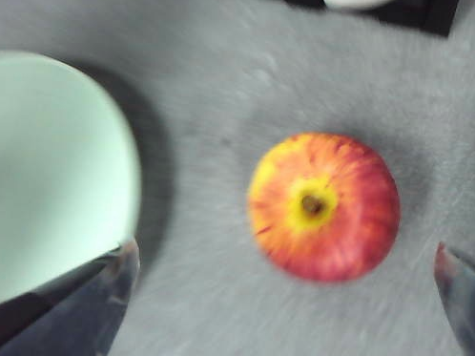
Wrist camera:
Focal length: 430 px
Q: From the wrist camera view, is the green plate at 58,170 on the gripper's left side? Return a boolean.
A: True
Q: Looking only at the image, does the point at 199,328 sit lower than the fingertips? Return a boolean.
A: True
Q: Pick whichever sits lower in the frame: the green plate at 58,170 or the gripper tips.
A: The gripper tips
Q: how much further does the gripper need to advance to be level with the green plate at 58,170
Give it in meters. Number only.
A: 0.144
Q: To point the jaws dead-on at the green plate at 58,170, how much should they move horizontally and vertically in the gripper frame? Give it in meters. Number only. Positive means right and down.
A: (-0.147, 0.027)
